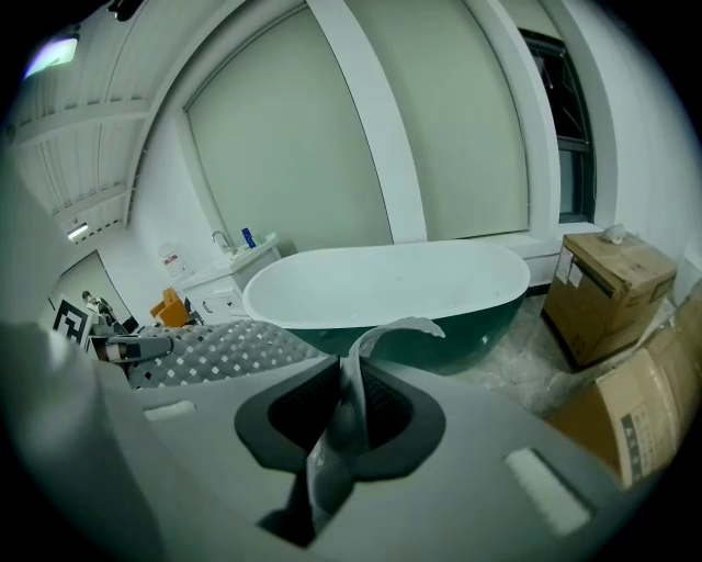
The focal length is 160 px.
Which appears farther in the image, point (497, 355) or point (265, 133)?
point (265, 133)

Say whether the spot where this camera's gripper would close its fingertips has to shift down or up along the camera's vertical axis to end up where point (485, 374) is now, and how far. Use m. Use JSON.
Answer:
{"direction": "down", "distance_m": 0.264}

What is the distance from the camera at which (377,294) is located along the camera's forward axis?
582mm

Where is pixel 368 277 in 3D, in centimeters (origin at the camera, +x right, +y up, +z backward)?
(6.1, -0.7, -59.0)

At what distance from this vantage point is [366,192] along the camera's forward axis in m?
0.779

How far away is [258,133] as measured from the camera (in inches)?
28.04

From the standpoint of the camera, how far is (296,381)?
0.071 metres

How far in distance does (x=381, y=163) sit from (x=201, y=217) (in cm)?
111.9

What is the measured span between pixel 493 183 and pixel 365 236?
0.725 metres

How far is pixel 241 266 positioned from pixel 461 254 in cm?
80.8

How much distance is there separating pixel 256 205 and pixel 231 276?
1.760 ft

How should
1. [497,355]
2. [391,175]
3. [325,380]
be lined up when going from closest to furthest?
[325,380], [497,355], [391,175]

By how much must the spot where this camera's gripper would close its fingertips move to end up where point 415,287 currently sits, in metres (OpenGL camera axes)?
(0.231, 0.012, -0.449)

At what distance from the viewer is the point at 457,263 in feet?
1.661

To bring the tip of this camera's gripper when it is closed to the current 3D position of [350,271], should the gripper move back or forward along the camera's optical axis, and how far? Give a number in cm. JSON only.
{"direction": "forward", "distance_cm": 49.3}

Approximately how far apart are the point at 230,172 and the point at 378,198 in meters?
0.929

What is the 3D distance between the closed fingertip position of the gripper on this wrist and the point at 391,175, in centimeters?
71.1

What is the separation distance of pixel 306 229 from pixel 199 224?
0.769 metres

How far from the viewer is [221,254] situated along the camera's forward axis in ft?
3.021

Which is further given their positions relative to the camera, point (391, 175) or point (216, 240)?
point (216, 240)

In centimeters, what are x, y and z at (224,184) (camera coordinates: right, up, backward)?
(-81.7, 58.3, -83.8)

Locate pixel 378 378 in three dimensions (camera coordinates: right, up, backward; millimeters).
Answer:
(15, -54, -78)

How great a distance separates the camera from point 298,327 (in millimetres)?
322

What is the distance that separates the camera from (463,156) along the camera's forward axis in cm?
59.7

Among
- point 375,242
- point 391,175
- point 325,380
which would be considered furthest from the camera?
point 375,242

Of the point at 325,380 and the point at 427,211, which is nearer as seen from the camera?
the point at 325,380

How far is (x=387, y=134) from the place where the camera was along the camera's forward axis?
540 mm
